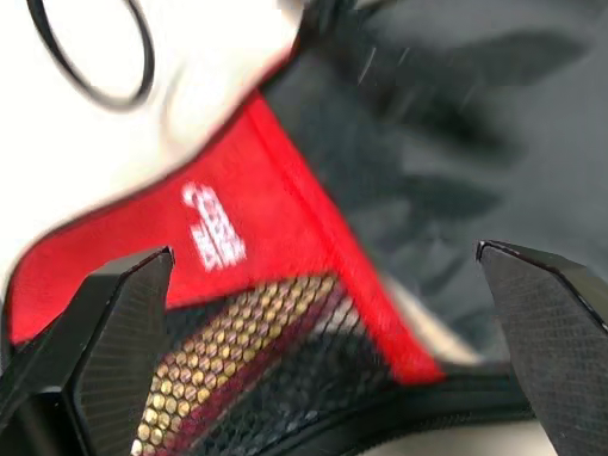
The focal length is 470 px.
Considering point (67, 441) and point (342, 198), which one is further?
point (342, 198)

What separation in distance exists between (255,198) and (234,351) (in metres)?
0.059

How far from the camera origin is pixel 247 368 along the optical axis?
152 millimetres

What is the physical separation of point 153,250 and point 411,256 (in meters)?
0.098

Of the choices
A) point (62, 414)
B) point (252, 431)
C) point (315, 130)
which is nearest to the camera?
point (62, 414)

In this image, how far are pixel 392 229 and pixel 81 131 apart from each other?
5.76 inches

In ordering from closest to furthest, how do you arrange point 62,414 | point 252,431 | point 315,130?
point 62,414 → point 252,431 → point 315,130

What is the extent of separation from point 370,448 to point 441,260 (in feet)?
0.211

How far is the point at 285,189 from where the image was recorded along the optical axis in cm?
18.3

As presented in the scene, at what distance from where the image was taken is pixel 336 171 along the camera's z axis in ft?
0.600

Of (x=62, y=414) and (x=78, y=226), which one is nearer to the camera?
(x=62, y=414)

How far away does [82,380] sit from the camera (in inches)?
2.35

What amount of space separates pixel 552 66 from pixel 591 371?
0.485 ft

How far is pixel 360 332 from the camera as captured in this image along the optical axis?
6.15 inches

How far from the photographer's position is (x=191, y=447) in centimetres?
14.2

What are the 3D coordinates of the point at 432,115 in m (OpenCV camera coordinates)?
(0.049, -0.043, 0.183)

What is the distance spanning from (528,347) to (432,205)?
8.7 centimetres

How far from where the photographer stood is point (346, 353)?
0.501 ft

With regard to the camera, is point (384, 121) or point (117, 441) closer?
point (117, 441)

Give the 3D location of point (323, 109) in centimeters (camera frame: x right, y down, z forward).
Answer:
(0.8, -4.9, 19.4)

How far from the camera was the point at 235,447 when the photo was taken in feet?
0.463

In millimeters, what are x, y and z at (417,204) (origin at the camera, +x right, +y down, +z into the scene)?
(41, -8, 172)

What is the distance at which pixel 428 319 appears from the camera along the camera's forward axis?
157 mm
